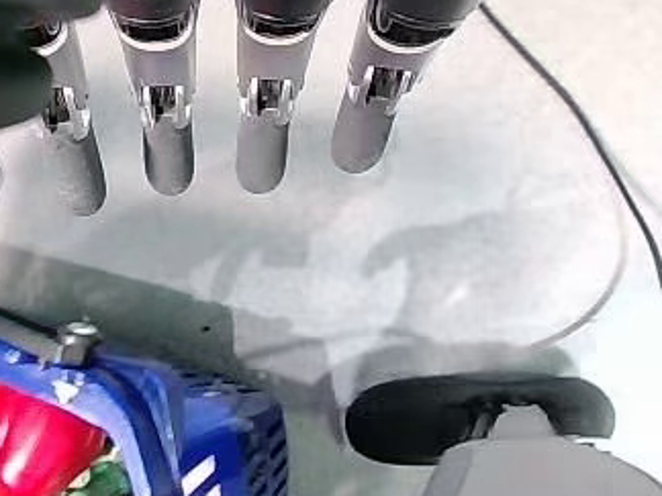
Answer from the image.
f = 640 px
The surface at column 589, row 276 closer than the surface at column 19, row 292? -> Yes
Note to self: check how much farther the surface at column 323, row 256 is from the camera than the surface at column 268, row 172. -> 0.429m
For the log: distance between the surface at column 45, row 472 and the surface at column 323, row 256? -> 0.330m
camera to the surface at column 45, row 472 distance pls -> 0.405m
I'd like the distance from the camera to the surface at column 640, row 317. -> 0.590m
